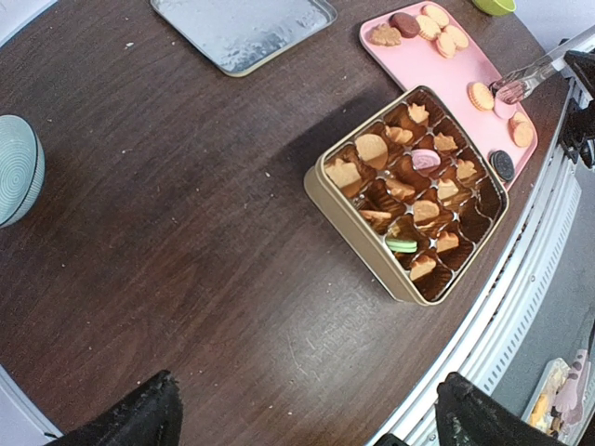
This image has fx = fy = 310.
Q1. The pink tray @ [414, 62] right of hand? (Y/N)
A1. Y

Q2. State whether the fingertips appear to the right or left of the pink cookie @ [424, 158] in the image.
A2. left

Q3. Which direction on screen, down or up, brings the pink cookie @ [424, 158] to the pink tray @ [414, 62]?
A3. up

